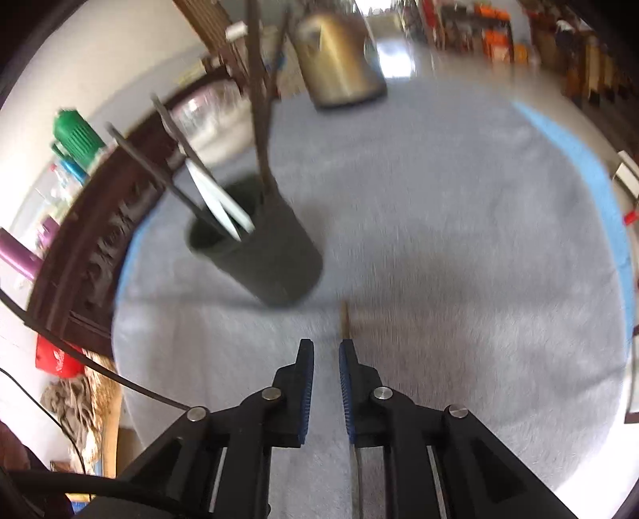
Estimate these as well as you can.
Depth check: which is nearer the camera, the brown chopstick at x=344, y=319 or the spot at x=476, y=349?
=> Between the brown chopstick at x=344, y=319 and the spot at x=476, y=349, the one that comes first in depth is the spot at x=476, y=349.
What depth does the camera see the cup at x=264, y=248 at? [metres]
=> Measured from the camera, the cup at x=264, y=248 is 0.154 m away.
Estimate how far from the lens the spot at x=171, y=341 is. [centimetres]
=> The estimated depth of the spot at x=171, y=341 from the camera is 24.2 cm.
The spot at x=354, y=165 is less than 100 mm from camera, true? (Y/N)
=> N
